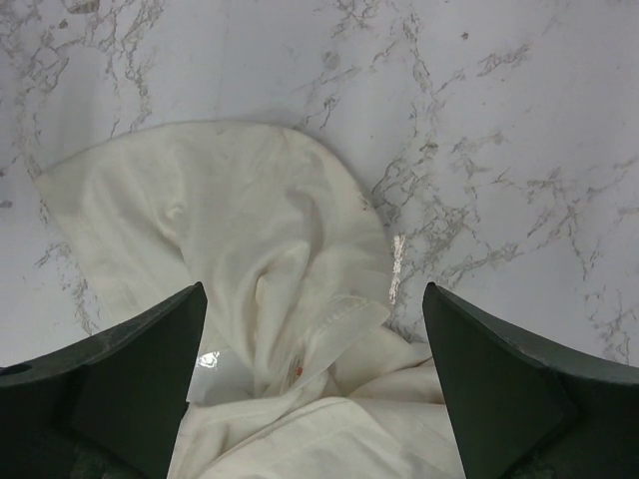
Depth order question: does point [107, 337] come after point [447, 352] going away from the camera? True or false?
false
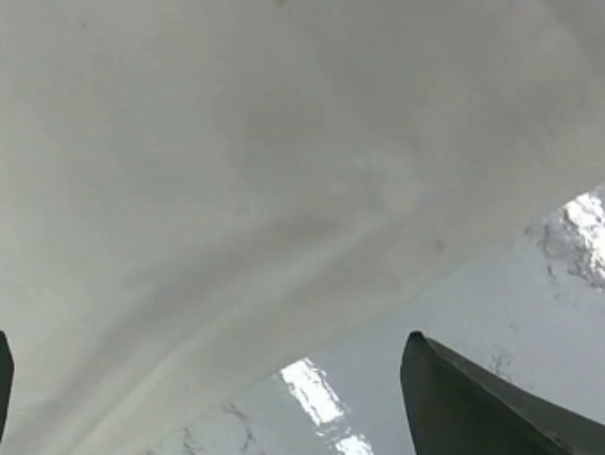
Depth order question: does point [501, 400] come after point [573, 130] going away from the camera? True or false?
false
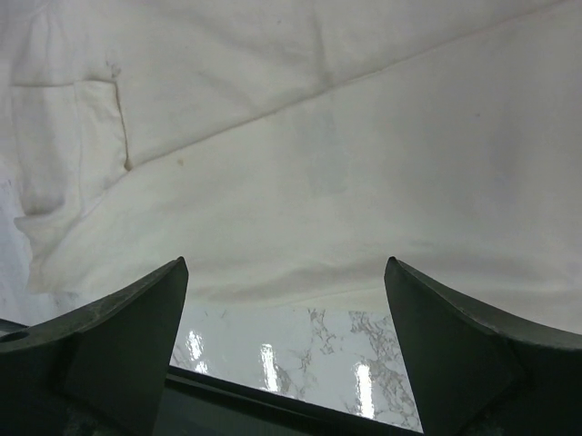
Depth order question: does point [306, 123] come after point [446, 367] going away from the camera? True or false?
true
